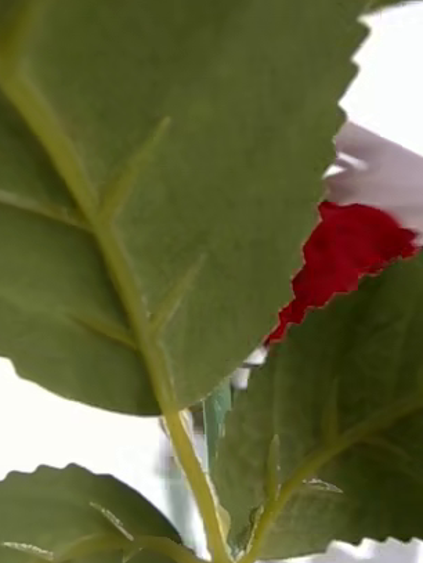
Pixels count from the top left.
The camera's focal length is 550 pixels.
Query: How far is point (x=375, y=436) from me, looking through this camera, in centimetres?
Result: about 8.5 cm
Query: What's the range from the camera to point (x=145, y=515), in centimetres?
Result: about 9.7 cm
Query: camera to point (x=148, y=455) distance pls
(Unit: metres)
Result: about 0.294 m
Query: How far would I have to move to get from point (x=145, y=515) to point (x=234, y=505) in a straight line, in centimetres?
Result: about 1.7 cm
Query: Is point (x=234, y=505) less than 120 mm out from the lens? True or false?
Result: true
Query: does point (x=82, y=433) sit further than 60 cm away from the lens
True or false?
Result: false
